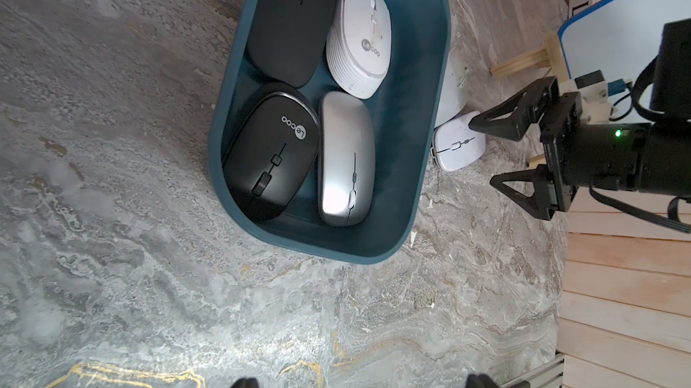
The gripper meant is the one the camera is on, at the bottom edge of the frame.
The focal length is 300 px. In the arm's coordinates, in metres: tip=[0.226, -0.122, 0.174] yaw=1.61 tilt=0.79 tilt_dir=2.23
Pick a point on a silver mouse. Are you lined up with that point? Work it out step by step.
Silver mouse: at (345, 159)
Spot straight below the gripper: (225, 284)
Offset right in the picture ≈ 0.088 m
Offset up in the picture ≈ 0.090 m
Picture right, in the arm's axes = (cos(yaw), sin(yaw)) = (cos(1.61), sin(1.61)) = (-0.039, 0.999)
Picture up, in the arm's axes = (-sin(yaw), cos(yaw)) = (-0.999, -0.039)
Move = offset right * picture right + offset up * picture up = 0.088 * (-0.039, 0.999) + 0.090 * (-0.999, -0.039) = (-0.093, 0.084) m
New position = tip + move = (0.226, -0.122) + (-0.093, 0.084) = (0.133, -0.038) m
Distance to move = sqrt((-0.093)^2 + 0.084^2) = 0.125 m
Lined up (within 0.02 m)? 0.125 >= 0.02, so no
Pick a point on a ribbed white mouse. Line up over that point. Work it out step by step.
Ribbed white mouse: at (358, 36)
Spot straight below the gripper: (225, 284)
Offset right in the picture ≈ 0.095 m
Offset up in the picture ≈ 0.183 m
Picture right, in the arm's axes = (cos(yaw), sin(yaw)) = (cos(1.61), sin(1.61)) = (-0.039, 0.999)
Picture up, in the arm's axes = (-sin(yaw), cos(yaw)) = (-0.999, -0.039)
Move = offset right * picture right + offset up * picture up = 0.095 * (-0.039, 0.999) + 0.183 * (-0.999, -0.039) = (-0.187, 0.088) m
New position = tip + move = (0.226, -0.122) + (-0.187, 0.088) = (0.039, -0.034) m
Distance to move = sqrt((-0.187)^2 + 0.088^2) = 0.207 m
Already lined up (within 0.02 m)? 0.207 >= 0.02, so no
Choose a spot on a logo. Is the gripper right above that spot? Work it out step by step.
Logo: at (300, 132)
Spot straight below the gripper: (225, 284)
Offset right in the picture ≈ 0.044 m
Offset up in the picture ≈ 0.103 m
Picture right, in the arm's axes = (cos(yaw), sin(yaw)) = (cos(1.61), sin(1.61)) = (-0.039, 0.999)
Picture up, in the arm's axes = (-sin(yaw), cos(yaw)) = (-0.999, -0.039)
Move = offset right * picture right + offset up * picture up = 0.044 * (-0.039, 0.999) + 0.103 * (-0.999, -0.039) = (-0.105, 0.040) m
New position = tip + move = (0.226, -0.122) + (-0.105, 0.040) = (0.121, -0.082) m
Distance to move = sqrt((-0.105)^2 + 0.040^2) = 0.112 m
Lined up (within 0.02 m)? 0.112 >= 0.02, so no
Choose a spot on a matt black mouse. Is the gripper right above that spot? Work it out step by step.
Matt black mouse: at (289, 16)
Spot straight below the gripper: (225, 284)
Offset right in the picture ≈ 0.040 m
Offset up in the picture ≈ 0.183 m
Picture right, in the arm's axes = (cos(yaw), sin(yaw)) = (cos(1.61), sin(1.61)) = (-0.039, 0.999)
Picture up, in the arm's axes = (-sin(yaw), cos(yaw)) = (-0.999, -0.039)
Move = offset right * picture right + offset up * picture up = 0.040 * (-0.039, 0.999) + 0.183 * (-0.999, -0.039) = (-0.184, 0.033) m
New position = tip + move = (0.226, -0.122) + (-0.184, 0.033) = (0.042, -0.089) m
Distance to move = sqrt((-0.184)^2 + 0.033^2) = 0.187 m
Lined up (within 0.02 m)? 0.187 >= 0.02, so no
